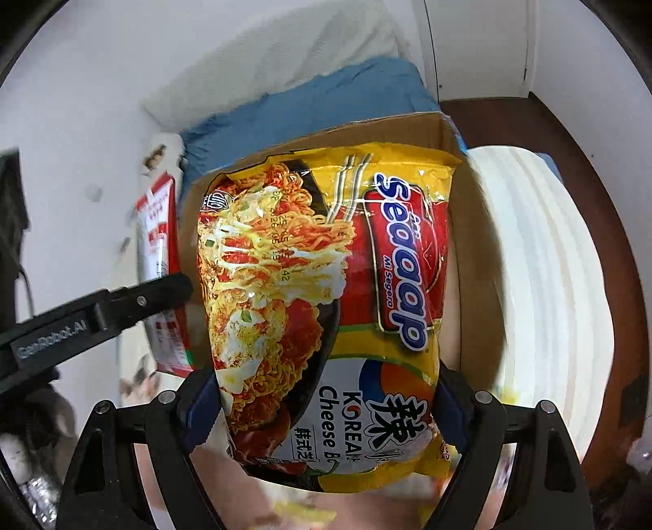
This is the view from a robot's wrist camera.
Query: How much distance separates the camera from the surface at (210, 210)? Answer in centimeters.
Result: About 10.6 centimetres.
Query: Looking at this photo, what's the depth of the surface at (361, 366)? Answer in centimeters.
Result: About 8.0 centimetres.
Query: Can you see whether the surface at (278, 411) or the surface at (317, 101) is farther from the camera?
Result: The surface at (317, 101).
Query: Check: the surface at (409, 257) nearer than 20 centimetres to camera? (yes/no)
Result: Yes.
